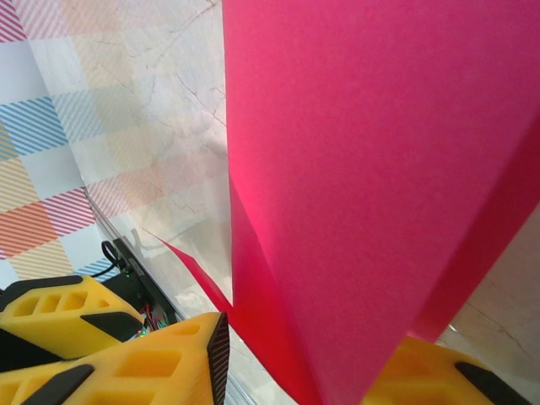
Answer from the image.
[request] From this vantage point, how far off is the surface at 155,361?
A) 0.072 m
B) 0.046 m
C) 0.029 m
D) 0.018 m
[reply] A
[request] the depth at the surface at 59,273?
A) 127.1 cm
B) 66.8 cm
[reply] B
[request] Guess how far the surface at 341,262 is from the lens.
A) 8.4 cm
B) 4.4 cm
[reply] A
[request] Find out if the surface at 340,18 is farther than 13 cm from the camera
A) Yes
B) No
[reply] B
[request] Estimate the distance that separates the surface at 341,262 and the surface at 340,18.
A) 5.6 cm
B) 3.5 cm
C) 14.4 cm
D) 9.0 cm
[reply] A
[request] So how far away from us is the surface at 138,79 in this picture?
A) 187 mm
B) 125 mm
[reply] A
